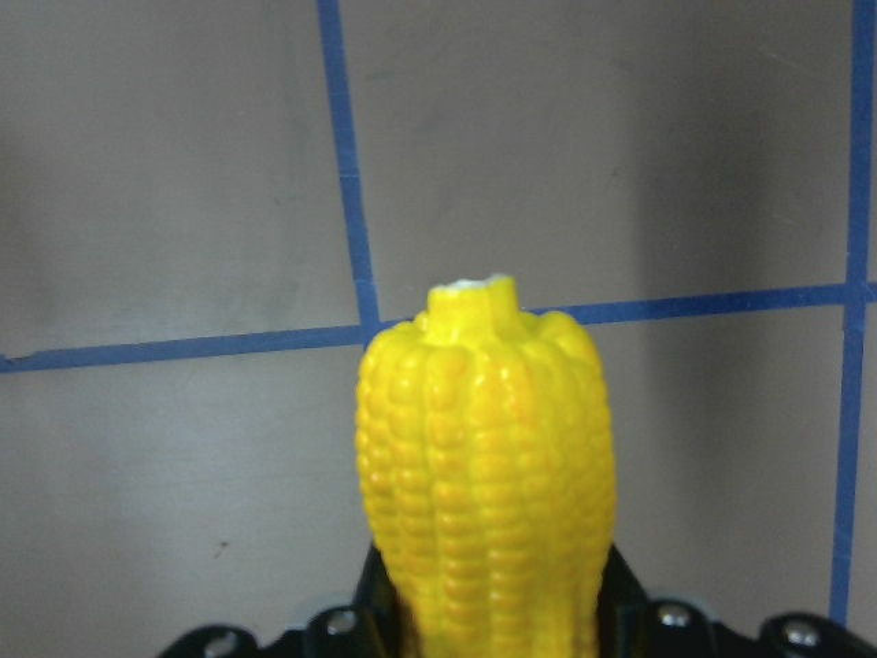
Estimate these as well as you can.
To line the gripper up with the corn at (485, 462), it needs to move 0.004 m left.
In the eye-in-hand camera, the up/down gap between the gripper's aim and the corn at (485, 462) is 0.041 m up.
